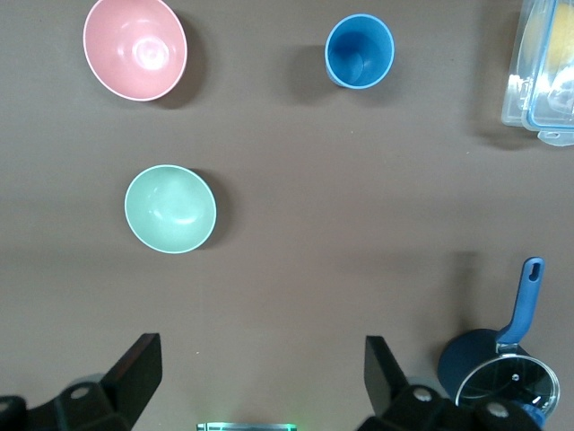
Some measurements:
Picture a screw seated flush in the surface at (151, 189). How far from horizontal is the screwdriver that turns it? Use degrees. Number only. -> 62
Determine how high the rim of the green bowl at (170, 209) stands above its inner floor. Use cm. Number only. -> 2.5
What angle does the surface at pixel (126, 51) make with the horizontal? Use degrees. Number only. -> 30
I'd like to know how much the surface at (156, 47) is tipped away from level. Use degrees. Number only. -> 9
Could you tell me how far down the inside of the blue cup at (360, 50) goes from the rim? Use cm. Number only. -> 8.2
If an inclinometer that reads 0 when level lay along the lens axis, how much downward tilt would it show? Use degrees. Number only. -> 75
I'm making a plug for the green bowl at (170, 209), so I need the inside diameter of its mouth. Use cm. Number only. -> 11.7
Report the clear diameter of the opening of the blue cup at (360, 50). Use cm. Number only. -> 6.7
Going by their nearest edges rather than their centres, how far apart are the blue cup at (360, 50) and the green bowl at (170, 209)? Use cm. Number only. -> 21.3
